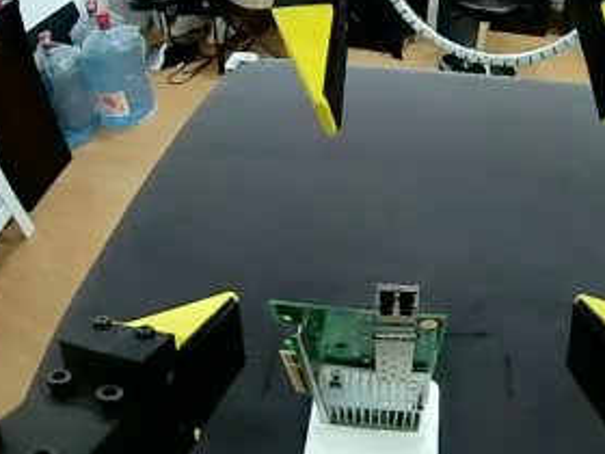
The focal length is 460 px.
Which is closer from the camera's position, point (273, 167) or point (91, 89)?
point (273, 167)

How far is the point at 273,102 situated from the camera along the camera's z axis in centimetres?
53.4

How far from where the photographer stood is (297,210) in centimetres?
41.3

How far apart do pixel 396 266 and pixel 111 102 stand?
1774 millimetres

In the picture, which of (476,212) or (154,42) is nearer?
(476,212)

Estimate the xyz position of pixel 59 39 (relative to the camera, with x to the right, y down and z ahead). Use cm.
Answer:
(-129.1, -84.6, 194.5)

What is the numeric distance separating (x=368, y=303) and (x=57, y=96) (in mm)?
1794

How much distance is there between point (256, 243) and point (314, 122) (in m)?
0.178

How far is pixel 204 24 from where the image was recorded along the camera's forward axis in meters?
2.377

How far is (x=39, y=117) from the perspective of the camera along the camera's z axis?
1532 mm

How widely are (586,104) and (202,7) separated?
7.137ft

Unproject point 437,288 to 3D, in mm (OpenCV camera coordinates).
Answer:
(102, 50, 339)

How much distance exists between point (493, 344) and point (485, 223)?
0.119 metres

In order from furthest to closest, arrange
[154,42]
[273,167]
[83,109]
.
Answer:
[154,42], [83,109], [273,167]

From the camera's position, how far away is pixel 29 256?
142.0 centimetres

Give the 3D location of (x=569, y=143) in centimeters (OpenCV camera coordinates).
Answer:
(28.7, -8.3, 42.5)

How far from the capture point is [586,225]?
35.1 centimetres

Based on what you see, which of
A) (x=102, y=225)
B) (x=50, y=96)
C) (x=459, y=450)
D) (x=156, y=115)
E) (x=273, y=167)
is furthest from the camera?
(x=156, y=115)

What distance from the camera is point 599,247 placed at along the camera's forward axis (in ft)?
1.094

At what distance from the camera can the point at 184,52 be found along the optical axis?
2279 millimetres

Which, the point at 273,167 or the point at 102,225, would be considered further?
the point at 102,225

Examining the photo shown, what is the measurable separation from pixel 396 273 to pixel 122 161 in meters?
1.623

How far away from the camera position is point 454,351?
0.302m
